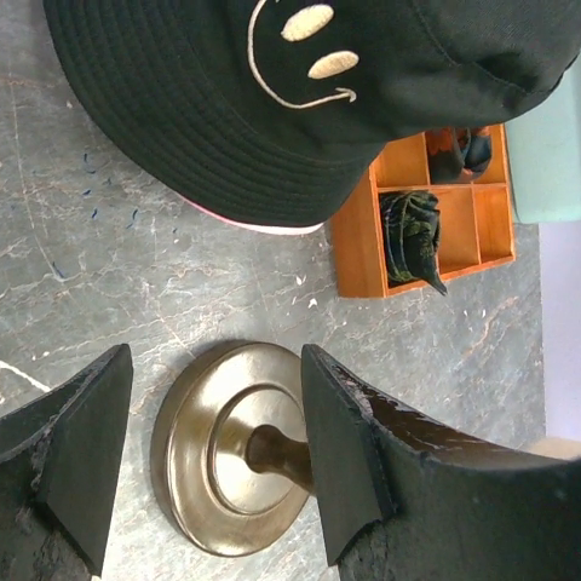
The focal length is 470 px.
**Question:** If the black brim seen at (126, 55) tows the black hat seen at (258, 105) behind it, which way is the pair heading in the image, left or right?
**Answer:** left

**Question:** If a robot asked for the leftmost of the black brim seen at (126, 55) and the black hat seen at (258, 105) picked the black brim seen at (126, 55), did it make a mistake?
**Answer:** no

